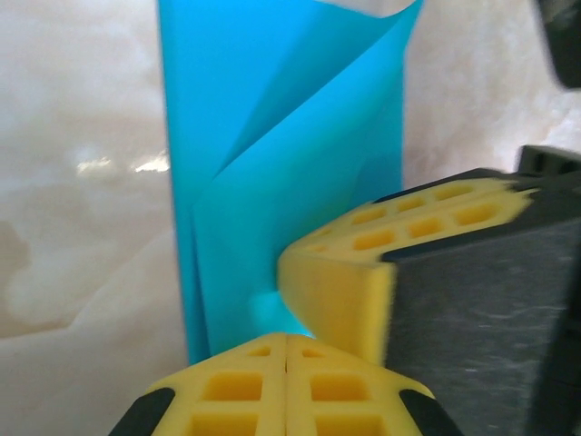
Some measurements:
When the surface at (575, 312) and the surface at (549, 74) are compared by distance to the camera, the closer is the surface at (575, 312).
The surface at (172, 35) appears at a camera distance of 7.8 cm.
The distance between the camera and the surface at (192, 225) comes out to 8.8 cm.
